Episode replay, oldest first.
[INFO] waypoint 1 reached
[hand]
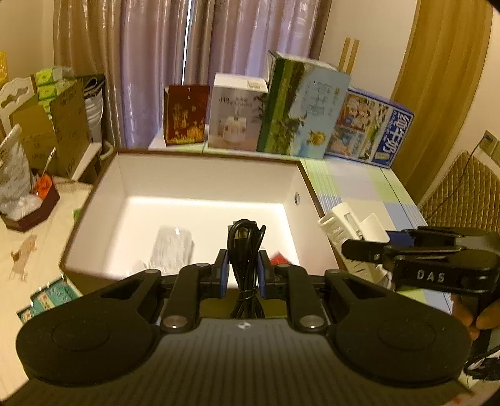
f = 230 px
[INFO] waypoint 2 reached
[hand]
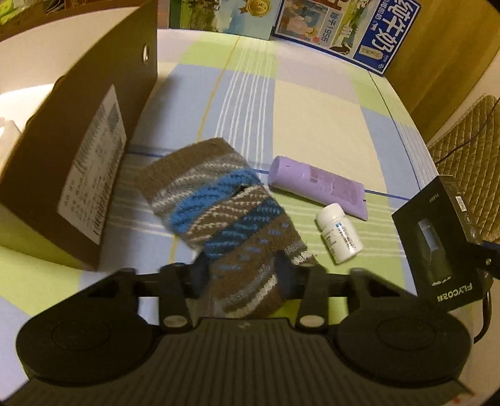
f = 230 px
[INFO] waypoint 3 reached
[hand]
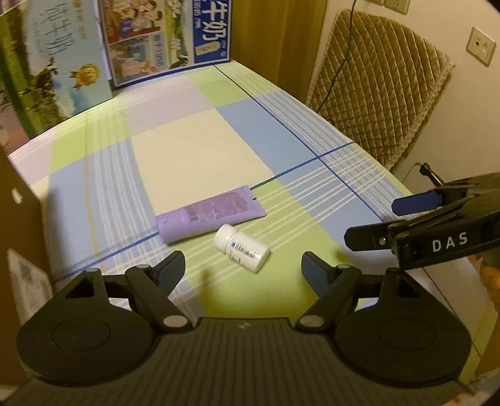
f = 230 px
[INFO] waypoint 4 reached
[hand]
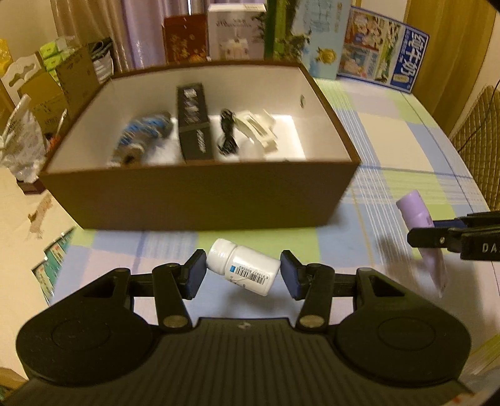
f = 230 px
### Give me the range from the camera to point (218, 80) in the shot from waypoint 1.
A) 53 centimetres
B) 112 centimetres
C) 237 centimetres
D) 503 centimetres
A)

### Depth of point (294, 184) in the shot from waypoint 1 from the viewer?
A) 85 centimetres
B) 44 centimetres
B)

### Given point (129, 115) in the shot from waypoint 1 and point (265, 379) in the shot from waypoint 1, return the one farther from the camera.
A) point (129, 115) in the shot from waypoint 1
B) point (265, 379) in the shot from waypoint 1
A)

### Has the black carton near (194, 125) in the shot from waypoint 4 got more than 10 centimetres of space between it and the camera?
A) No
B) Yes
B)

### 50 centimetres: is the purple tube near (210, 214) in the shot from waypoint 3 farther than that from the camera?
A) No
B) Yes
A)

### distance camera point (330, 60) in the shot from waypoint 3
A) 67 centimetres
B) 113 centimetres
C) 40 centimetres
A)

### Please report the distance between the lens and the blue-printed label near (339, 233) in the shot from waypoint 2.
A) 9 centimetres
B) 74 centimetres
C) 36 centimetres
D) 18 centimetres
D)

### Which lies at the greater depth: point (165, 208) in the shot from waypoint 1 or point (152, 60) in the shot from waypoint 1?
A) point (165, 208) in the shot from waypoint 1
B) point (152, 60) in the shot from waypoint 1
B)

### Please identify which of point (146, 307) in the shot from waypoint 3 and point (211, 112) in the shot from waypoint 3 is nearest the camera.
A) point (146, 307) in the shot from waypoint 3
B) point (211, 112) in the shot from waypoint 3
A)

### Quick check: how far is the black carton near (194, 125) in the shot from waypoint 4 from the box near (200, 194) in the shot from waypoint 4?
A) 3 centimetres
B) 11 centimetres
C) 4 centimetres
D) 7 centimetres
B)

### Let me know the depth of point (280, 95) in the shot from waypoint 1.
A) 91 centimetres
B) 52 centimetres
B)

